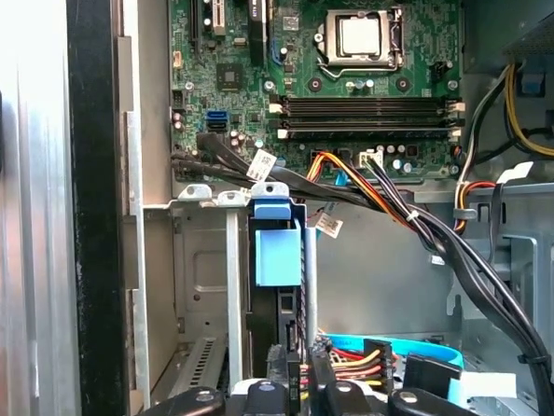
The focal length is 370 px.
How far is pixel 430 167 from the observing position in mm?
318

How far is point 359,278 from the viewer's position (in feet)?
1.094

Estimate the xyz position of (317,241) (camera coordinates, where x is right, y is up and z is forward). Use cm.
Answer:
(3.6, -3.0, 33.1)

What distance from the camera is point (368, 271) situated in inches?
13.15

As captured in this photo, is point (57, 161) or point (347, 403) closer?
point (347, 403)

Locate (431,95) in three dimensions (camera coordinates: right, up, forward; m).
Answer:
(0.132, 0.096, 0.316)

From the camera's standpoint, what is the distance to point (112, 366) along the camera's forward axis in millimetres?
150

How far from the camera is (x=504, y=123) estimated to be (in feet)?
1.069

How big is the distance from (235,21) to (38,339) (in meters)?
0.323

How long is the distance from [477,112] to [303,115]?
0.149 m

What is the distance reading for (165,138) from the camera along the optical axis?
293 mm

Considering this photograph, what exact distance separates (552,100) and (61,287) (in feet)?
1.538

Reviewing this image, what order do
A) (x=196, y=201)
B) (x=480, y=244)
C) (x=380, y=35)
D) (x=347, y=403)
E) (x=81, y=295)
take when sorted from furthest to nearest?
(x=380, y=35), (x=480, y=244), (x=196, y=201), (x=81, y=295), (x=347, y=403)

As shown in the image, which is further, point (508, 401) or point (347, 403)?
point (508, 401)

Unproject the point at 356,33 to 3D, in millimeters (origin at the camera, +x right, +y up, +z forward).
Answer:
(66, 145, 308)

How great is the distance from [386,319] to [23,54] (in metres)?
0.395

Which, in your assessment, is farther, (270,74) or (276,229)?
(270,74)

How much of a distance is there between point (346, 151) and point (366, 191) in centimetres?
3.9

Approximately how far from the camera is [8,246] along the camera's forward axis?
31.7 centimetres

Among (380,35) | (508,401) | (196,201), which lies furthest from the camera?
(380,35)

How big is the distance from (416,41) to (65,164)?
0.319 m

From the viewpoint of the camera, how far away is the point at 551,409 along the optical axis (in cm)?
19.4

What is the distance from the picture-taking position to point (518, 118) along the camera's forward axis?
13.00 inches
